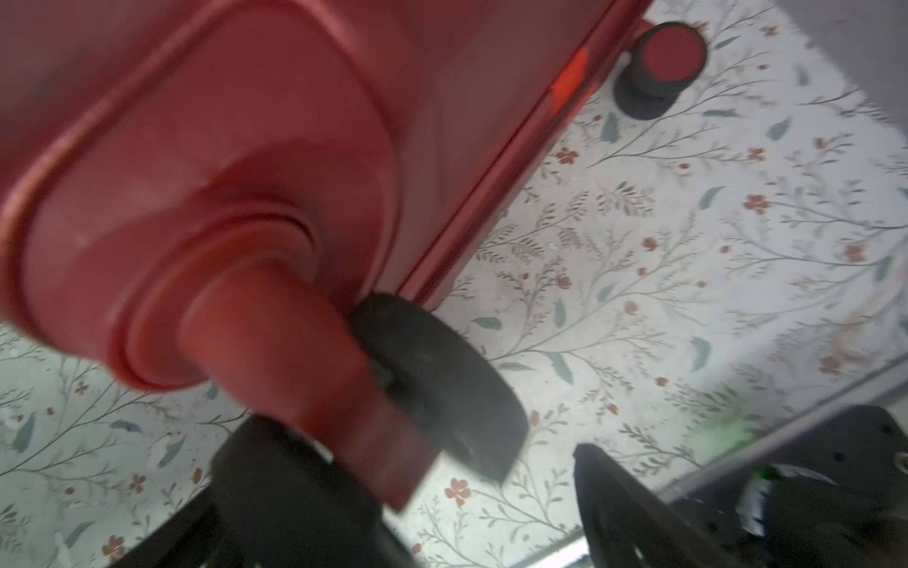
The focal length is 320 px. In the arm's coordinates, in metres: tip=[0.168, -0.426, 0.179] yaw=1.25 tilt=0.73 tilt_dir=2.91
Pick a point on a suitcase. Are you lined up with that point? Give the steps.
Suitcase: at (221, 123)
Where the gripper would land if it went straight down: (432, 460)
Offset right in the image ≈ -0.027 m
Offset up in the image ≈ 0.059 m
Image right, in the arm's axes = (cos(yaw), sin(yaw)) = (cos(1.25), sin(1.25)) = (0.315, 0.949)
Image up, in the arm's axes = (-sin(yaw), cos(yaw)) = (-0.949, 0.315)
Move = offset right × image right + offset up × image up = -0.027 × (0.315, 0.949) + 0.059 × (-0.949, 0.315) = (-0.064, -0.007) m
Target = tip + move = (0.168, -0.426) + (-0.064, -0.007) = (0.104, -0.433) m
Length of the move = √((-0.064)² + (-0.007)²) = 0.064 m
Lined up (within 0.02 m)? 0.064 ≥ 0.02, so no
